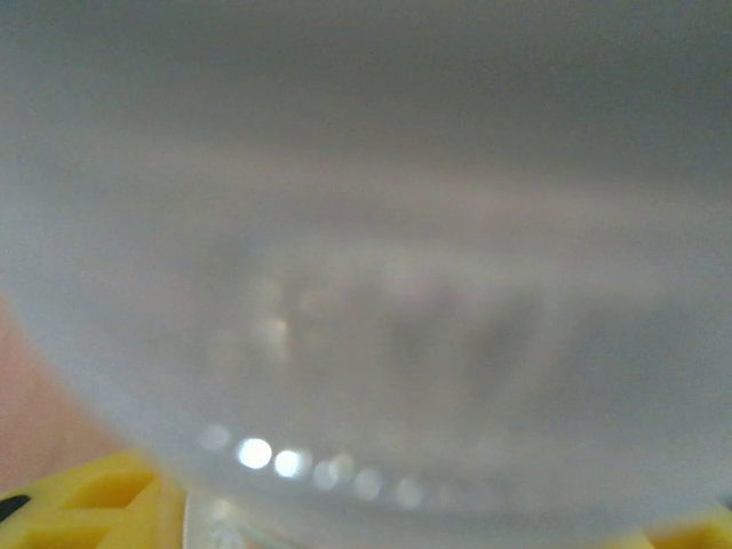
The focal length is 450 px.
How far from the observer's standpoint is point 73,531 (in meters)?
0.056

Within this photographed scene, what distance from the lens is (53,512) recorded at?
5.8cm

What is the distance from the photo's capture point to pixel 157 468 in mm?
72
